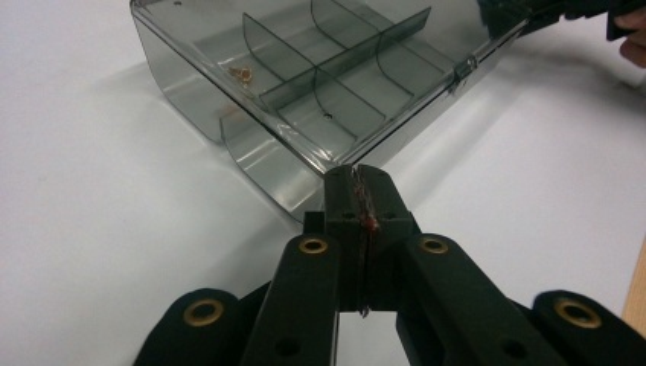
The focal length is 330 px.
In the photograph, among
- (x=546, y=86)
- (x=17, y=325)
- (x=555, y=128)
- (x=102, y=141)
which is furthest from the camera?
(x=546, y=86)

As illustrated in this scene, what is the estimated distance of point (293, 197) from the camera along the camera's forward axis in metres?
0.155

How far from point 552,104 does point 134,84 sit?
278 mm

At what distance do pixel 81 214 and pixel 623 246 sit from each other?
10.48 inches

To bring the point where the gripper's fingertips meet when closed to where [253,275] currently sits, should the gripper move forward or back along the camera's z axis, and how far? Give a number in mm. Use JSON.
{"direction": "forward", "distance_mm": 21}

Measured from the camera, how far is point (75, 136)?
0.158 metres

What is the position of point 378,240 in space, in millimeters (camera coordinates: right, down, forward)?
(13, 13, 77)

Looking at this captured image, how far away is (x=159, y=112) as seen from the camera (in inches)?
6.85

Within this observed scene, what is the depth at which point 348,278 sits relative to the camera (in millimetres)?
80

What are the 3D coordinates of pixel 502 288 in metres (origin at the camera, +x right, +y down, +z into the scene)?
(0.082, 0.048, 0.150)

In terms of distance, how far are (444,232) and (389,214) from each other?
3.73 inches

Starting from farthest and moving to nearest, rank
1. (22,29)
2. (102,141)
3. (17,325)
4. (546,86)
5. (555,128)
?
(546,86)
(555,128)
(22,29)
(102,141)
(17,325)

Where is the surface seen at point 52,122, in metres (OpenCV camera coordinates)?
(-0.132, -0.030, 0.160)

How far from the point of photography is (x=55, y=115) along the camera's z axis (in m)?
0.163

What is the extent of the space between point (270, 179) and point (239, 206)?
19mm

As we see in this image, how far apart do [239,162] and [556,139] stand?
0.672 ft

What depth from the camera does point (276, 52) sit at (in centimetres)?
19.1

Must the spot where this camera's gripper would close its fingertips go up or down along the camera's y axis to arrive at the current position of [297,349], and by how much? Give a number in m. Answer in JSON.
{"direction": "down", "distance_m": 0.017}

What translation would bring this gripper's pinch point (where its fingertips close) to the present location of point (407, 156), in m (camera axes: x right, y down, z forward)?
(0.038, -0.023, 0.073)

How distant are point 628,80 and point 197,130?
34.8cm

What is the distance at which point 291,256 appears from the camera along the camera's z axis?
0.226 feet

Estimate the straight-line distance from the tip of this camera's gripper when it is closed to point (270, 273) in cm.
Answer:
4.9

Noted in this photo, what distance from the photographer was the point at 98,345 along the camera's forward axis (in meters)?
0.113

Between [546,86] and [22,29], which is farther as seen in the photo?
[546,86]

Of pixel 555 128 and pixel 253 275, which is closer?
pixel 253 275

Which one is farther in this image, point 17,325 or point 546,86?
point 546,86

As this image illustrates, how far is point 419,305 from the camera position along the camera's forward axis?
2.57 inches
